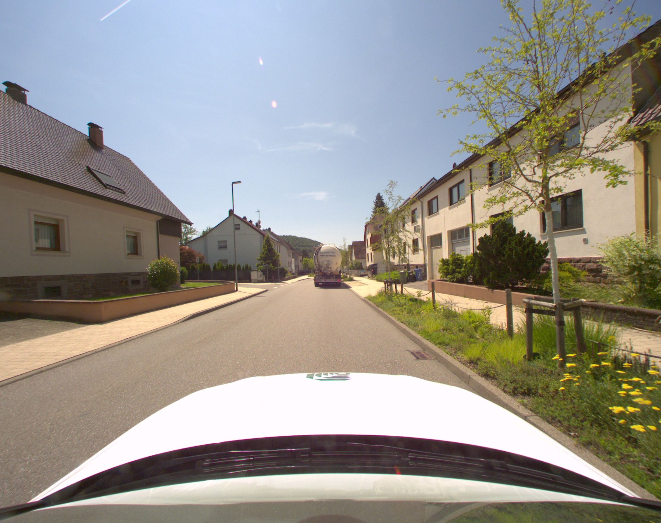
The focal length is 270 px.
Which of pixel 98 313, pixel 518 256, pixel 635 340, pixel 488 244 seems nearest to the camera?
pixel 635 340

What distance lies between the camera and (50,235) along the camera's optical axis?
10.6 meters

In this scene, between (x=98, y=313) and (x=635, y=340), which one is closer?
(x=635, y=340)

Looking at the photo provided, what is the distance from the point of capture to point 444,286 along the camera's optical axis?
13.6 metres

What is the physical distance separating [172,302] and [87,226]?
200 inches

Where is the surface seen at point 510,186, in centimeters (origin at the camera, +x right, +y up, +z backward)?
(240, 99, -372)

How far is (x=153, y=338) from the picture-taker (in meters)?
6.51

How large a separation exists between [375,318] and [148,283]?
13.9m

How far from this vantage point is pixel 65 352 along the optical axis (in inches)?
202

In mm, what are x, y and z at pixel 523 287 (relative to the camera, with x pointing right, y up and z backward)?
(7072, -955, -10121)

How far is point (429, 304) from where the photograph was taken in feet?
30.2

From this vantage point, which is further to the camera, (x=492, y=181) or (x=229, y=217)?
(x=229, y=217)

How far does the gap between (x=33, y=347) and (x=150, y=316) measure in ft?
11.7

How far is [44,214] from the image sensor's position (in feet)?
32.7

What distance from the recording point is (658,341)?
457cm

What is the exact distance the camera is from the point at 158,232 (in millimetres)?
16779

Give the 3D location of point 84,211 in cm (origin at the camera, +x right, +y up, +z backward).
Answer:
(-1075, 212, -1165)

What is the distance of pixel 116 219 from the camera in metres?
13.5

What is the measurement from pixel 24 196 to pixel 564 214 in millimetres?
19435

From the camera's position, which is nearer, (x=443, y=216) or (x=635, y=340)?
(x=635, y=340)

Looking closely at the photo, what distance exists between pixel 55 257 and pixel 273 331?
32.9ft

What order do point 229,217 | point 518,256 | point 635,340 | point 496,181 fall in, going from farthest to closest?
point 229,217
point 518,256
point 635,340
point 496,181

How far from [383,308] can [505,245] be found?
477 centimetres
